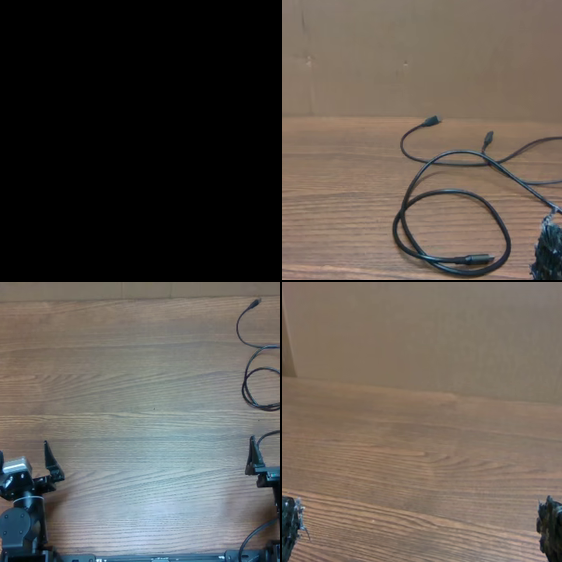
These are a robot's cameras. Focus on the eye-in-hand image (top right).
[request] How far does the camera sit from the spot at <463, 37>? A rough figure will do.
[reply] 57cm
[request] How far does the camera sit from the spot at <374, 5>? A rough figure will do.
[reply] 53cm
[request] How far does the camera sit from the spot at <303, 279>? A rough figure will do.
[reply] 28cm
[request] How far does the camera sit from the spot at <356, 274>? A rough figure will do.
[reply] 29cm
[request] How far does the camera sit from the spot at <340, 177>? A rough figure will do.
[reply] 43cm
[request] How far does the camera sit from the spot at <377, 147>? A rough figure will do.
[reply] 51cm
